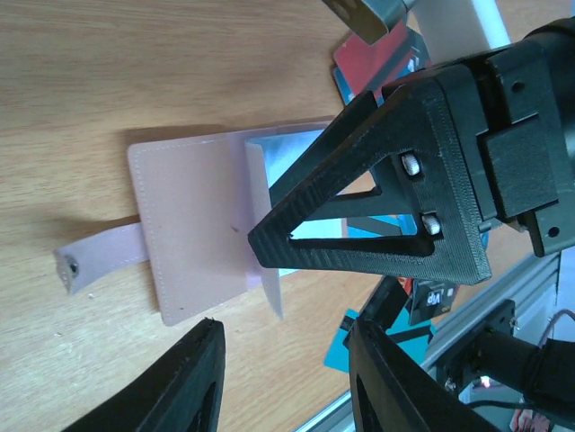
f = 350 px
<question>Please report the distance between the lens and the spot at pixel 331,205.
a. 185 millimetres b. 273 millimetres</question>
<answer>a</answer>
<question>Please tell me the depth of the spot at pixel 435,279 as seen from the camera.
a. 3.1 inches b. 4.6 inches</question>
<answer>b</answer>
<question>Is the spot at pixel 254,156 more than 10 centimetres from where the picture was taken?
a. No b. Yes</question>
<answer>b</answer>
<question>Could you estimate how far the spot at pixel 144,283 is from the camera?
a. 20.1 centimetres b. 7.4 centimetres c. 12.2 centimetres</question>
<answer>a</answer>
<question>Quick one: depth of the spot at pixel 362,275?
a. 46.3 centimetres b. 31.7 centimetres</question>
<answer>b</answer>
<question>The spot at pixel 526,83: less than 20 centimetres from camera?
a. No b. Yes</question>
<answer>b</answer>
